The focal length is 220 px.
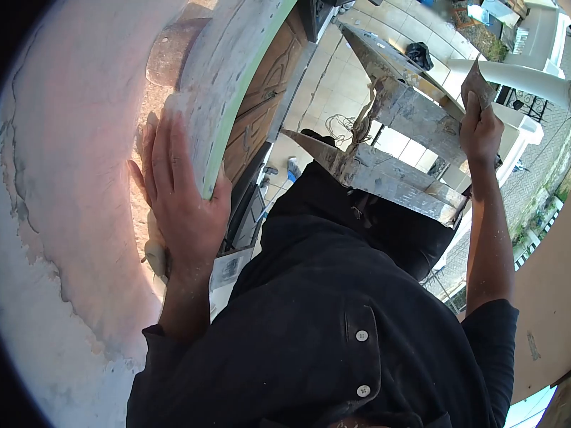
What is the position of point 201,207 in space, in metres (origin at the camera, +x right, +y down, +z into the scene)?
(-0.088, -0.007, 0.217)

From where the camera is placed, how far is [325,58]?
6.661 feet

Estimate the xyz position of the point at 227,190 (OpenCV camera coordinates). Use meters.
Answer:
(-0.072, -0.029, 0.262)

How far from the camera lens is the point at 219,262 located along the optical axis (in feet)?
4.19

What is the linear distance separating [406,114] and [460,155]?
0.14m

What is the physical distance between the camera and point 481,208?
245 mm

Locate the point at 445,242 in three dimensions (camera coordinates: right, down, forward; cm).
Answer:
(40.3, 7.4, 44.3)

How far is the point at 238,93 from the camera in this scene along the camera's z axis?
0.647 ft

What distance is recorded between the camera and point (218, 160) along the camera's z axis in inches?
9.31

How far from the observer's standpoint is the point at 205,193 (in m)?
0.25

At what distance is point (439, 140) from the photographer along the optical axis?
0.915ft

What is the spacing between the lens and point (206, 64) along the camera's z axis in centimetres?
17.6

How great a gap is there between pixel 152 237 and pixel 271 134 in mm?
2604

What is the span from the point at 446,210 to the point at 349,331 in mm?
343

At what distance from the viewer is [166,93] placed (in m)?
0.19
